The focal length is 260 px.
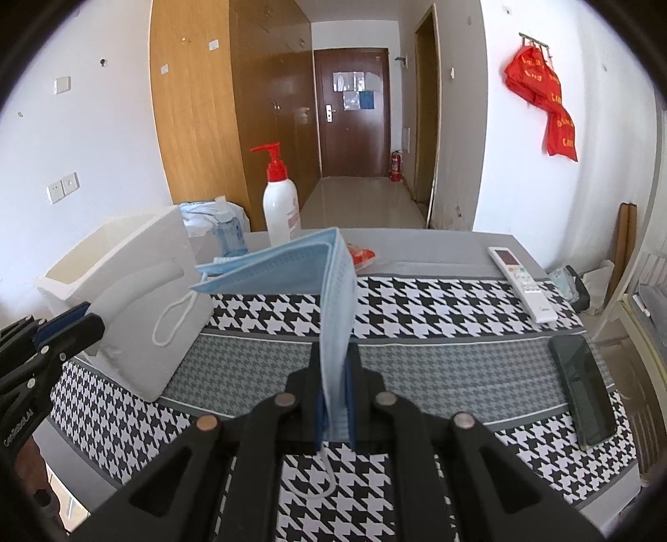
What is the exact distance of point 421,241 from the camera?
0.461m

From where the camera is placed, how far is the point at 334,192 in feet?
9.976

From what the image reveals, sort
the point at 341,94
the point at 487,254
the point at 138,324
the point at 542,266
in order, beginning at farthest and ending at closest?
the point at 341,94
the point at 542,266
the point at 487,254
the point at 138,324

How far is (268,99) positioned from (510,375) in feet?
6.544

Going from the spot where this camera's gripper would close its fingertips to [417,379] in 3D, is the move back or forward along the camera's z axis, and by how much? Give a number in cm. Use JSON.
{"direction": "forward", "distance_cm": 11.2}

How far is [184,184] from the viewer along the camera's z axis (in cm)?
133.5

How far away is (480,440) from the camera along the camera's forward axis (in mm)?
55

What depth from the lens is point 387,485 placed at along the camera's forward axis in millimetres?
158

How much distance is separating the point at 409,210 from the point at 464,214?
1.217 meters

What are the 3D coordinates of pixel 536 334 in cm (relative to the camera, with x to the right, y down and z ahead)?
(27.5, 6.9, 26.1)

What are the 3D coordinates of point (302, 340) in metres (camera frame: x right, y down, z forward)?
(-0.038, 0.066, 0.295)

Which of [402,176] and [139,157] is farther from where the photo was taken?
[402,176]

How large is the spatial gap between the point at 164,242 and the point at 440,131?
6.530ft

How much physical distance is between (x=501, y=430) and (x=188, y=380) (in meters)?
0.340

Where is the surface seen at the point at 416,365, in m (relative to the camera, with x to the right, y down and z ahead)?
(0.088, 0.088, 0.255)

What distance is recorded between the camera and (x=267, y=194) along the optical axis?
1.042 feet

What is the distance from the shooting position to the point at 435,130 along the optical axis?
2.118 meters

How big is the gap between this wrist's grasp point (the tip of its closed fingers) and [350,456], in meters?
0.125

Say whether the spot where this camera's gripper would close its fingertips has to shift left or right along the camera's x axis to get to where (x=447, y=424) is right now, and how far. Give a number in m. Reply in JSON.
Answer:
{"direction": "right", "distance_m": 0.036}

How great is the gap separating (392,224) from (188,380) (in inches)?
87.31

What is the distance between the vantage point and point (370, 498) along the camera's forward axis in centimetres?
15.0

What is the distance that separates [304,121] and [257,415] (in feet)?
10.038

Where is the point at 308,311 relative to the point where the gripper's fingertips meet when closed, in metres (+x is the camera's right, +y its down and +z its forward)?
(-0.034, 0.000, 0.203)

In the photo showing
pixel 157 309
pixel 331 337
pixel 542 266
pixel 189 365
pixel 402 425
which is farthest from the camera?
pixel 542 266

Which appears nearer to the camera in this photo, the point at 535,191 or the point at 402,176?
the point at 535,191

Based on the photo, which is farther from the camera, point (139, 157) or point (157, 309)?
point (139, 157)

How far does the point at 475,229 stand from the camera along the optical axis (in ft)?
4.031
